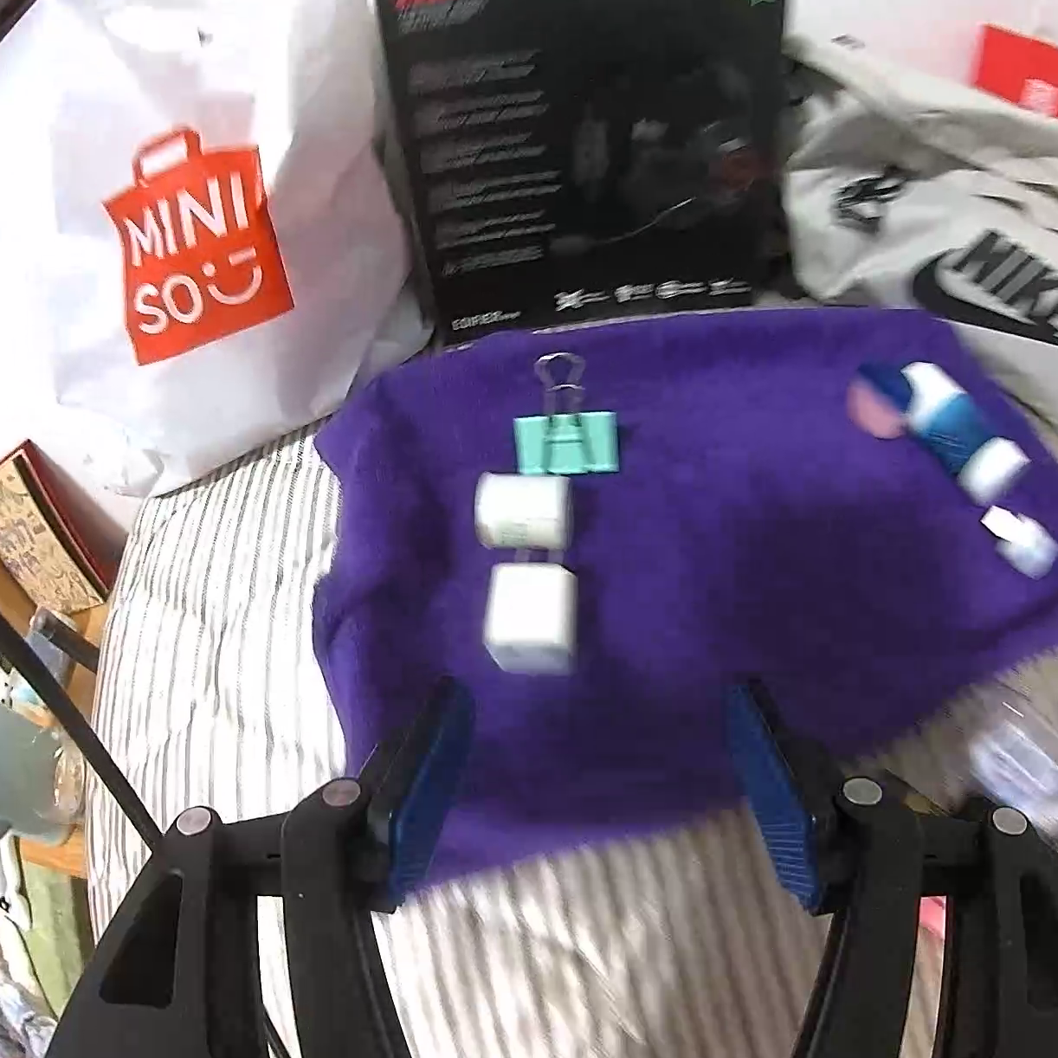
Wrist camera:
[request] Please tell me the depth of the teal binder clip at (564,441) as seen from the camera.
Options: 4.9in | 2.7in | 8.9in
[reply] 8.9in
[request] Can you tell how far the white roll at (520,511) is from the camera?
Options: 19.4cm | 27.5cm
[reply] 19.4cm
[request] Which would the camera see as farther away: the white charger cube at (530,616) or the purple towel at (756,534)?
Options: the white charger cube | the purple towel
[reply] the purple towel
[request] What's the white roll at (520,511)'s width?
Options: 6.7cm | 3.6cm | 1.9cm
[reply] 3.6cm
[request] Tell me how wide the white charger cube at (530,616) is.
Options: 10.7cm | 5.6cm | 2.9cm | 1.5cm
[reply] 2.9cm
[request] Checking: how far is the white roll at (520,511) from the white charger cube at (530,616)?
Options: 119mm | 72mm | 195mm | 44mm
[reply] 44mm
